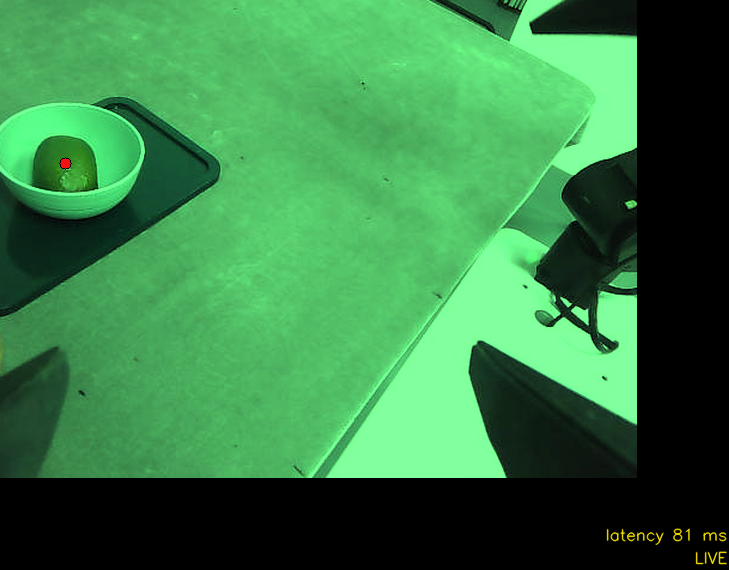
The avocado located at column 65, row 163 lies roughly 40 cm from the fingertips.
